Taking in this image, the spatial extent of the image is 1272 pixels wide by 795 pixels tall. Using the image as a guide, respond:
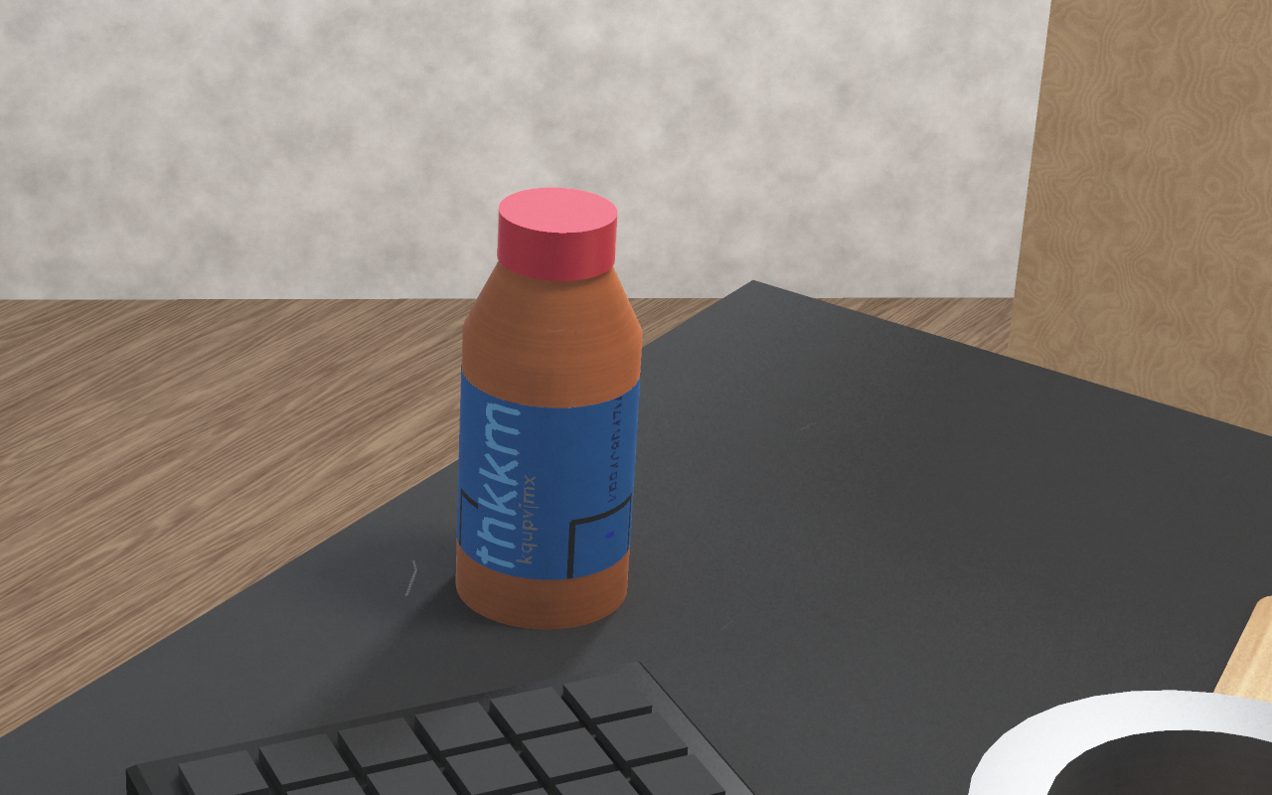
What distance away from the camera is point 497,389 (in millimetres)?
678

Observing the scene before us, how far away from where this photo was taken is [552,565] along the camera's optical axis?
2.282ft

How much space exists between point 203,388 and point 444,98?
42.0cm

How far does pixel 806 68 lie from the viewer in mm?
2980

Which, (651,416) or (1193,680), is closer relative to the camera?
(1193,680)

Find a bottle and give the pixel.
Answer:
(549, 418)

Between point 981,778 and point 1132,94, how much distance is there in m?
0.588

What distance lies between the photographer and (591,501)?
0.691 meters

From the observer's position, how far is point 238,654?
685 millimetres

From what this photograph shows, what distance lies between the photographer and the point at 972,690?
2.259 ft

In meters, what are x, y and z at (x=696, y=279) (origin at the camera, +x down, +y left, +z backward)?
(-0.135, -0.069, -3.078)

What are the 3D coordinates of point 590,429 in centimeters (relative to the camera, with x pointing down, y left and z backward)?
(0.8, 1.1, -68.1)

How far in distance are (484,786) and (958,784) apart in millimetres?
121

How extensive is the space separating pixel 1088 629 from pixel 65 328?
233.1cm

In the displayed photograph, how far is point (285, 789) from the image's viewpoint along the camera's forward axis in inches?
23.69

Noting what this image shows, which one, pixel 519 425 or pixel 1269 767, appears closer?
pixel 1269 767

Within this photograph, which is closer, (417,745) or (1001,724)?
(417,745)

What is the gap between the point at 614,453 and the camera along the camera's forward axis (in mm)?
690
